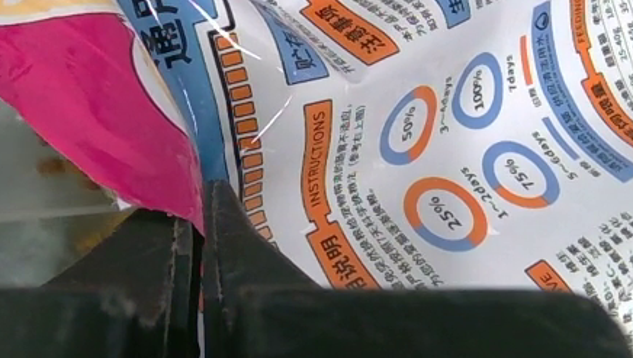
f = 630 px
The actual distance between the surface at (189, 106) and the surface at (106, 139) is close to 29 mm.
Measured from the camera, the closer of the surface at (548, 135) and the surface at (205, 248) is the surface at (205, 248).
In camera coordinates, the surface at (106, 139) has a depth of 110 mm.
